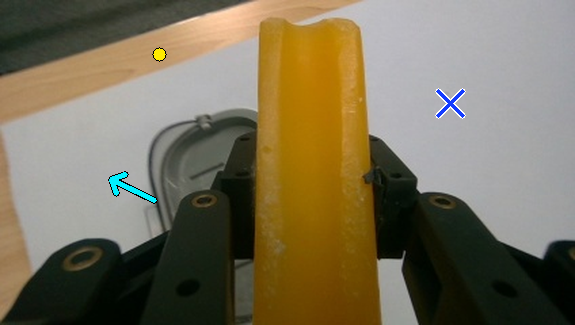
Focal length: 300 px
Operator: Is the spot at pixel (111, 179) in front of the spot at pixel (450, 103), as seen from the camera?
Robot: Yes.
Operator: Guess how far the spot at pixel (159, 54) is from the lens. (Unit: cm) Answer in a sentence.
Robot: The camera is 28 cm from the spot at pixel (159, 54).
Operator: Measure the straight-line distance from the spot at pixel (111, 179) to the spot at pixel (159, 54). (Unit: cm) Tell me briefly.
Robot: Approximately 13 cm.
